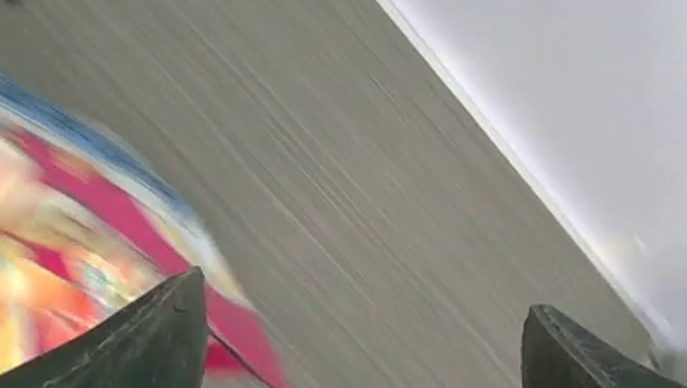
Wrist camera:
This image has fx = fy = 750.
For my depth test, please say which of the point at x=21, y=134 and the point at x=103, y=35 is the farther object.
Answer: The point at x=103, y=35.
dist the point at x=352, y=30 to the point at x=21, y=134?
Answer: 44.2cm.
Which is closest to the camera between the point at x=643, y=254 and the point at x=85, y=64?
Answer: The point at x=85, y=64.
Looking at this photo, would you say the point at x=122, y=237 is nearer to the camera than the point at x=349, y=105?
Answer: Yes.
